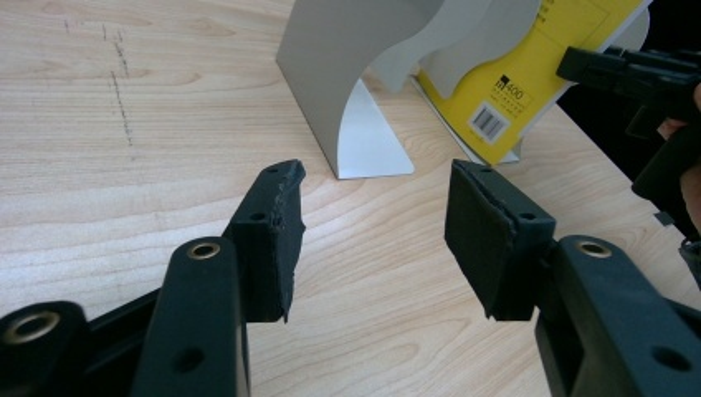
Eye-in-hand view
- Which side of the image centre has room free of the barcode, right or left?
= left
- Would the part of the curved bookend plate at pixel (503, 28) survive a crop that discards the left half of the image?
= yes
